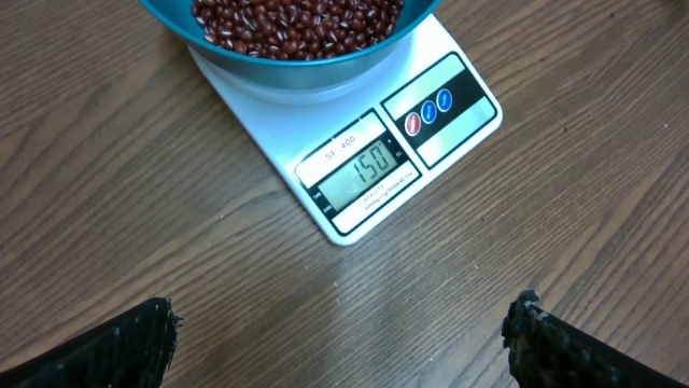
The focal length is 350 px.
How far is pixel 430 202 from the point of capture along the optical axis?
0.246m

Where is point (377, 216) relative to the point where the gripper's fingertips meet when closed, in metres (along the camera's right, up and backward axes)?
(0.021, 0.020, -0.130)

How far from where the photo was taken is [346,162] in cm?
22.5

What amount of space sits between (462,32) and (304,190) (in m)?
0.176

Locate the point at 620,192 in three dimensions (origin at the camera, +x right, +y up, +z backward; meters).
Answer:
(0.207, 0.002, -0.262)

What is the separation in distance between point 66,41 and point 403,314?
0.971 feet

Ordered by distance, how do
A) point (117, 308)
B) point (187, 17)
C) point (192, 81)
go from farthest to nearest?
1. point (192, 81)
2. point (117, 308)
3. point (187, 17)

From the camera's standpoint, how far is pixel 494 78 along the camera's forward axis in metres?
0.266

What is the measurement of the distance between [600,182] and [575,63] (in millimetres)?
97

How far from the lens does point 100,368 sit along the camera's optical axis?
68 mm

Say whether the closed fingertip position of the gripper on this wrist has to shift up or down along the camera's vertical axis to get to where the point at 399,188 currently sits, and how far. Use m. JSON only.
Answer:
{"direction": "up", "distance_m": 0.038}

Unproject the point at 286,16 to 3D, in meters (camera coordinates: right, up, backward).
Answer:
(-0.034, 0.103, -0.200)

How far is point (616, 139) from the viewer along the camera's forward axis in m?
0.268

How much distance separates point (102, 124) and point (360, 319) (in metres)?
0.215

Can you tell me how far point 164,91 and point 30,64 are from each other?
8.9 cm

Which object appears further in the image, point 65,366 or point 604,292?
point 604,292

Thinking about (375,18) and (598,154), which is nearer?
(375,18)

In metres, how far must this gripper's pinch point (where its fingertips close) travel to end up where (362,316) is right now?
0.142

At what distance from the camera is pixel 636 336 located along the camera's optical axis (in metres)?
0.245

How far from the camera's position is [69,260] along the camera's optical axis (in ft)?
0.712

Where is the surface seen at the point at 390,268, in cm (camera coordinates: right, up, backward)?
(2.9, -5.0, -23.6)

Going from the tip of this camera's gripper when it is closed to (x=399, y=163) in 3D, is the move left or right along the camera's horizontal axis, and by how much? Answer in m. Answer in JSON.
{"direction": "right", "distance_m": 0.036}

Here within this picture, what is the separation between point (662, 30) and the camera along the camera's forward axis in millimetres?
288

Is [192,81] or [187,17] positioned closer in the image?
[187,17]

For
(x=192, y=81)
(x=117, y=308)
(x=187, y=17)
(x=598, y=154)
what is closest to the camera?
(x=187, y=17)

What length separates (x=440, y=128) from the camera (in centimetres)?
23.7
